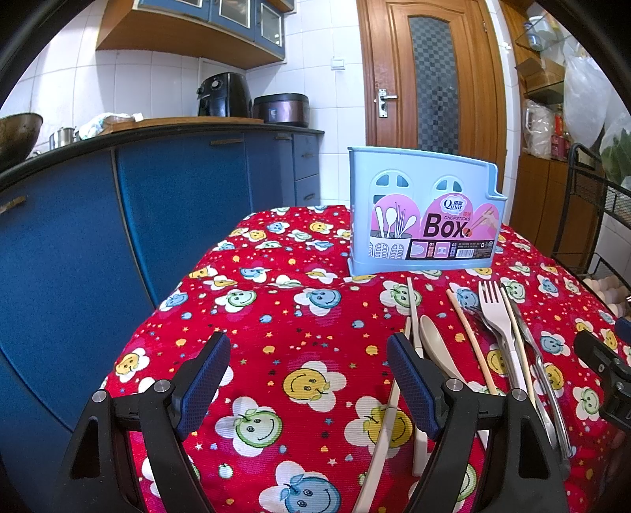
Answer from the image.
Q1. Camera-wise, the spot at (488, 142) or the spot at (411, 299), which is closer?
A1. spot at (411, 299)

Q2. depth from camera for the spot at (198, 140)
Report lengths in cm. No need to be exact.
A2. 52

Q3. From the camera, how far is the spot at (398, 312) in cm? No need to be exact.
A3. 20

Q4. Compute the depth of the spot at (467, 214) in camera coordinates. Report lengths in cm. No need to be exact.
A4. 21

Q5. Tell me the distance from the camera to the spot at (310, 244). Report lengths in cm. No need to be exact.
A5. 34

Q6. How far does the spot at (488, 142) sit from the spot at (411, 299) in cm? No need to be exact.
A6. 144

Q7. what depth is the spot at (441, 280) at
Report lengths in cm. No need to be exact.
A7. 22

